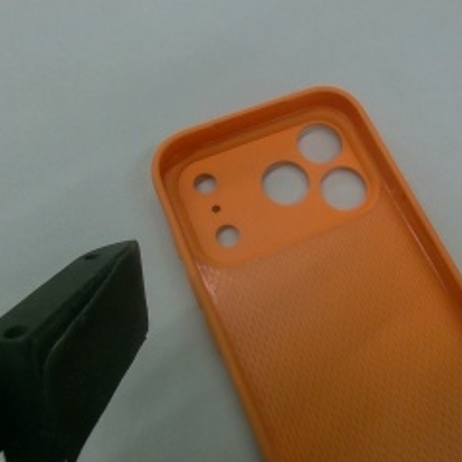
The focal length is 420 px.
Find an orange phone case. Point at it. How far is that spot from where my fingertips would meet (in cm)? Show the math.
Where the fingertips would meet: pixel (326, 259), depth ≈ 11.4 cm
Orange phone case: pixel (345, 289), depth ≈ 13.6 cm
Ahead = object depth - fingertip depth = 13.6 - 11.4 = 2.2 cm
Right of the fingertips ≈ 0.8 cm
Down from the fingertips ≈ 1.2 cm
Total distance = sqrt(ahead^2 + right^2 + down^2) = sqrt(2.2^2 + 0.8^2 + 1.2^2) = 2.6 cm
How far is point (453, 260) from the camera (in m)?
0.137
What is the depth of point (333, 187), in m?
0.151
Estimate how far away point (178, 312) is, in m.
0.132
